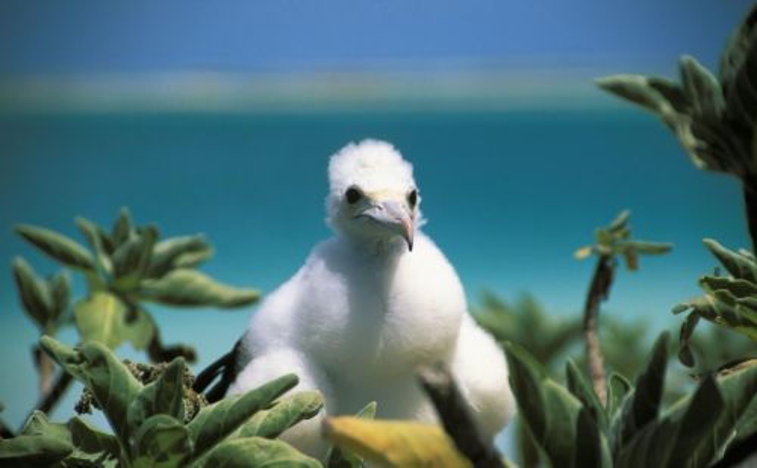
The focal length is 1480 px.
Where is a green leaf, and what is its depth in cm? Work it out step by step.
Location: (544, 406)
Edges: (512, 344), (571, 462)
Apparent size = √((571 − 512)² + (462 − 344)²) = 132 px
Physical size ≈ 10.5 cm
Depth = focal length × physical size ÷ apparent size = 1480 × 10.5 ÷ 132 = 117.7 cm
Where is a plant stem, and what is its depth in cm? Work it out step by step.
Location: (592, 323)
Edges: (597, 397), (601, 255)
Apparent size = √((601 − 597)² + (397 − 255)²) = 142 px
Physical size ≈ 17.3 cm
Depth = focal length × physical size ÷ apparent size = 1480 × 17.3 ÷ 142 = 180.3 cm
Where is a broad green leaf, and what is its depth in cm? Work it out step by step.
Location: (256, 455)
Edges: (208, 455), (320, 464)
Apparent size = √((320 − 208)² + (464 − 455)²) = 112 px
Physical size ≈ 10.0 cm
Depth = focal length × physical size ÷ apparent size = 1480 × 10.0 ÷ 112 = 132.1 cm
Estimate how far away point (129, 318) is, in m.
1.946
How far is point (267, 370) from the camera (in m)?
1.672
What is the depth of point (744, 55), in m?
1.500
